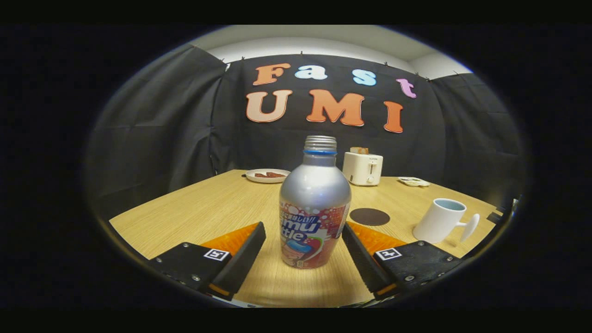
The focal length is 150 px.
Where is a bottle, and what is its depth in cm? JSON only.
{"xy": [315, 203], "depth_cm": 11.9}
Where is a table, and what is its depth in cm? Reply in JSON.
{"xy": [203, 208], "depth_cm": 30.5}
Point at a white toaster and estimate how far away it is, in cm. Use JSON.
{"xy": [362, 168], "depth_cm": 55.3}
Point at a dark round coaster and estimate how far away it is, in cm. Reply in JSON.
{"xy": [369, 216], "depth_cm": 29.7}
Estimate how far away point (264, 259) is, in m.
0.169
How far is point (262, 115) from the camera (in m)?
0.844
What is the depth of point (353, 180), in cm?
58.1
